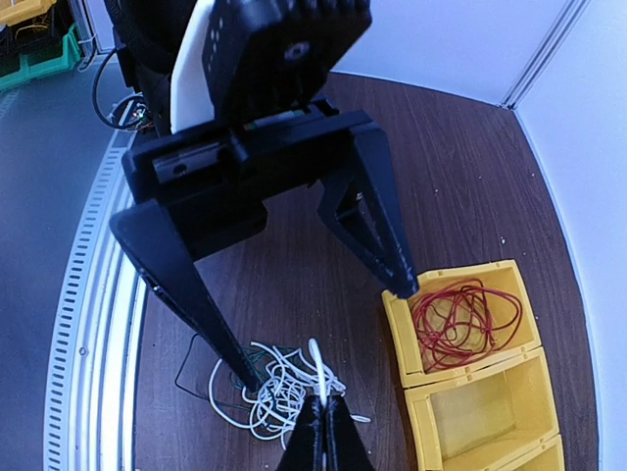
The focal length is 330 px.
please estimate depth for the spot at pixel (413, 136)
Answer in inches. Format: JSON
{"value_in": 22.2}
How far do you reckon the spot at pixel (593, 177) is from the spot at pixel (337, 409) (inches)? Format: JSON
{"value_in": 26.7}
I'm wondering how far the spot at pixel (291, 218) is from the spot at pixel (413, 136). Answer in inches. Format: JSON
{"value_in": 11.1}
